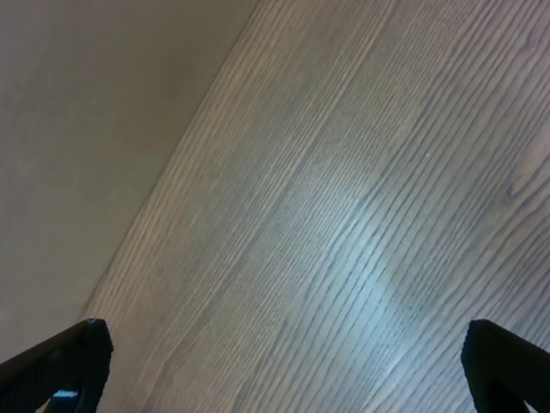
**Question:** Which of these is closer to the viewer: the surface at (524, 56) or the surface at (156, 374)?
**Answer:** surface at (524, 56)

**Question:** Which of these is closer to the viewer: the surface at (201, 201) or the surface at (49, 228)?
**Answer:** surface at (49, 228)

**Question:** The surface at (156, 374) and the surface at (262, 126): distance in inches? Leave out the unit.
**Answer:** 13.7

**Question:** How far from the camera would you say the surface at (46, 251) is in inches? Leave out the unit.
**Answer:** 17.0

**Question:** What's the camera's distance to the surface at (355, 114) in inches? Leave out the unit.
**Answer:** 16.6

**Question:** If I'm looking through this camera, how far away is the surface at (262, 126) in inches? Leave out the unit.
**Answer:** 18.2

